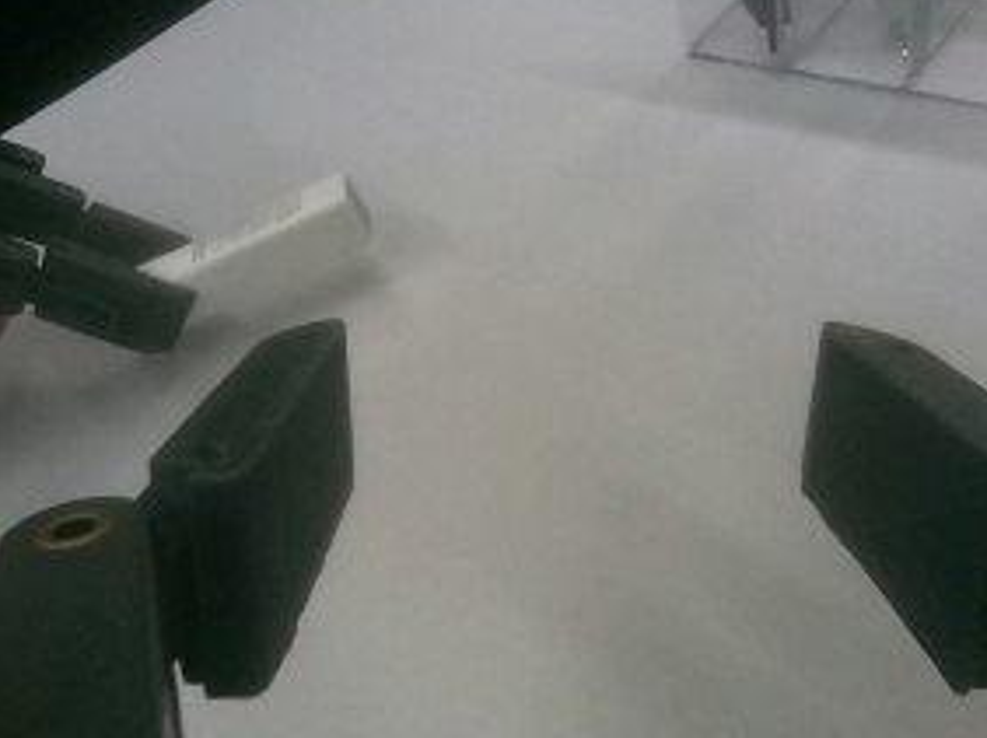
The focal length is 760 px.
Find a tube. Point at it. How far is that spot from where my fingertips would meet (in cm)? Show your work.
Where the fingertips would meet: at (570, 362), depth: about 11.2 cm
Tube: at (267, 229), depth: about 23.3 cm
Forward = object depth - fingertip depth = 23.3 - 11.2 = 12.1 cm
Right of the fingertips: about -8.3 cm
Down from the fingertips: about -3.4 cm
Straight-line distance = sqrt(forward^2 + right^2 + down^2) = sqrt(12.1^2 + (-8.3)^2 + (-3.4)^2) = 15.1 cm
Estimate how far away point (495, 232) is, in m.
0.255
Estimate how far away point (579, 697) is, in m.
0.152
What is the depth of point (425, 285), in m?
0.248
